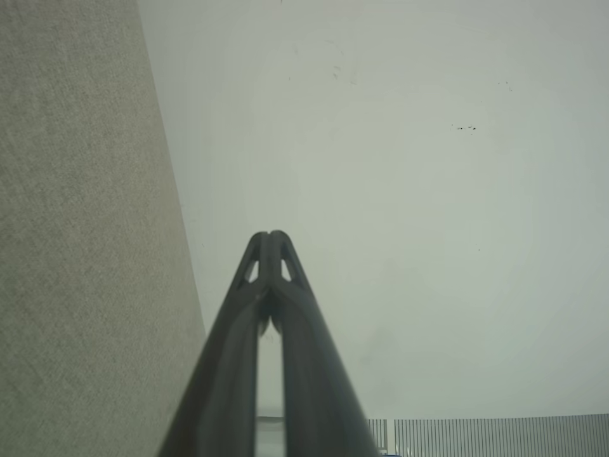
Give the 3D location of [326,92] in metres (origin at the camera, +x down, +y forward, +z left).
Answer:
(-0.238, 0.540, -0.037)

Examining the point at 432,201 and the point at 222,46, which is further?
the point at 432,201

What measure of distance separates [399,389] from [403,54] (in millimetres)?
909

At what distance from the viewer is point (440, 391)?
96.6 cm

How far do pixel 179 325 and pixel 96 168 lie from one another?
0.255 m

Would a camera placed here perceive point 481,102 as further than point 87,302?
Yes

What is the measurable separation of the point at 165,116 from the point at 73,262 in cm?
42.1

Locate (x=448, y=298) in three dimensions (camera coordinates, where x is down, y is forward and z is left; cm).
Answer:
(18.7, 86.7, -38.6)

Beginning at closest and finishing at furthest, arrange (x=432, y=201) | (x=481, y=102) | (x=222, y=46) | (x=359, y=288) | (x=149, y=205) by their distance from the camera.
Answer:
(x=149, y=205) → (x=222, y=46) → (x=481, y=102) → (x=432, y=201) → (x=359, y=288)

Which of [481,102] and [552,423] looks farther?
[552,423]

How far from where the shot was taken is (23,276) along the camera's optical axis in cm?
15.3

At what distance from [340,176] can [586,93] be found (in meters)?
0.469

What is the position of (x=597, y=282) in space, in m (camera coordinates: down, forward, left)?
(0.134, 0.799, -0.730)

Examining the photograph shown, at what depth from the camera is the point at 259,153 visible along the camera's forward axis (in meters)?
0.593

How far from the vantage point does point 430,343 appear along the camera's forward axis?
0.903 metres

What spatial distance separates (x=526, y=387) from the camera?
959 mm

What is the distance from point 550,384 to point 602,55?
901mm

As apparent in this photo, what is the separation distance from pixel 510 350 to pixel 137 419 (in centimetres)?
97.9

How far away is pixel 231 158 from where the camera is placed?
0.592 meters

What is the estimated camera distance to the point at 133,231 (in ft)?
0.893

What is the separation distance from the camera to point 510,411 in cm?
98.7

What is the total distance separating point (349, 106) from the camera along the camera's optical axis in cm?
55.9

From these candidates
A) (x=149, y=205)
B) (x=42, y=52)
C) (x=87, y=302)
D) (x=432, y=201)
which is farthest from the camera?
(x=432, y=201)
